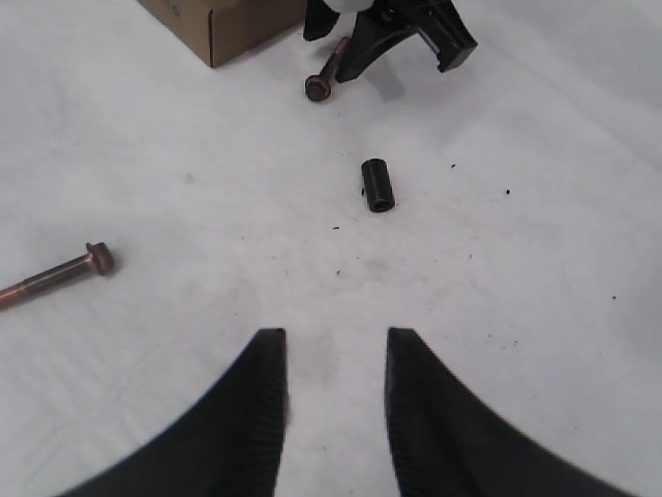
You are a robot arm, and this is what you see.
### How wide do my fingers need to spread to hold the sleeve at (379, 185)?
Something like 0.8 inches.

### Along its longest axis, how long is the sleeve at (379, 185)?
1.4 inches.

